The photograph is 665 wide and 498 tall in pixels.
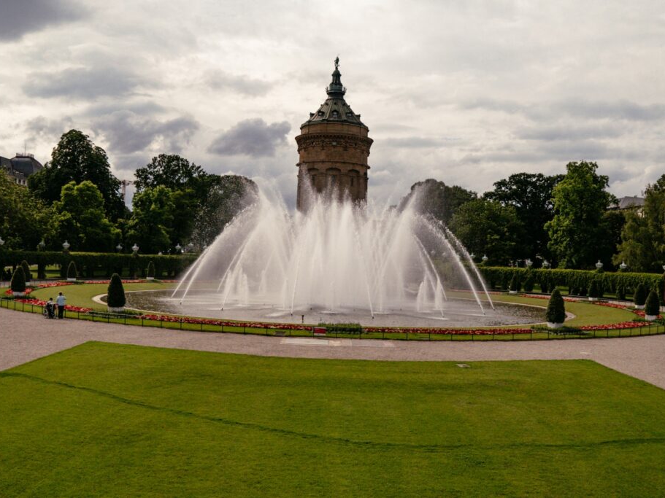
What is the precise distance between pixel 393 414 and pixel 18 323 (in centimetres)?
2423

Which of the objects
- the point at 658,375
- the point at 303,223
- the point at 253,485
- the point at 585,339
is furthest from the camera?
the point at 303,223

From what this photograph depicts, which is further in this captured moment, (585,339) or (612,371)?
(585,339)

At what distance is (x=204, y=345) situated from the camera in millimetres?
27028

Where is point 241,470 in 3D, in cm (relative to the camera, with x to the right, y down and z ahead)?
(-209, 508, 1321)

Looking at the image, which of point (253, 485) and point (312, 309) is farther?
point (312, 309)

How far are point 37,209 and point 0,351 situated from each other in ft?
191

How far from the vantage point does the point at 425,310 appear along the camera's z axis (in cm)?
4540

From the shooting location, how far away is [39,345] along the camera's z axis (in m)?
25.9

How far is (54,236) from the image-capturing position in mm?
78624

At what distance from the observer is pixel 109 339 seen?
28.0 metres

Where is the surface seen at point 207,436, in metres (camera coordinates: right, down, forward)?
(-3.28, 4.94, 15.21)

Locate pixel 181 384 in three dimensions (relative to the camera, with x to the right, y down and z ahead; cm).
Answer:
(-521, 469, 1995)

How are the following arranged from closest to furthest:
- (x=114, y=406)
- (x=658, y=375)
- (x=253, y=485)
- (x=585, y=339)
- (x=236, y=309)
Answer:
(x=253, y=485) < (x=114, y=406) < (x=658, y=375) < (x=585, y=339) < (x=236, y=309)

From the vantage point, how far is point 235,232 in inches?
2837

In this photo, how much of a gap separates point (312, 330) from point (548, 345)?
1249cm

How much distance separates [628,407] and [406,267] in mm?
59324

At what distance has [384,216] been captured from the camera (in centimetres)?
5147

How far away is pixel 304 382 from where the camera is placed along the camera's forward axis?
2053 cm

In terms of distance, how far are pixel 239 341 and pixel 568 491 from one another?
18.7 metres

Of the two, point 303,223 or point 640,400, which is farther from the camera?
point 303,223

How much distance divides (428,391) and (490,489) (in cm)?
733

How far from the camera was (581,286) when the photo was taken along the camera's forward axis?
220 ft
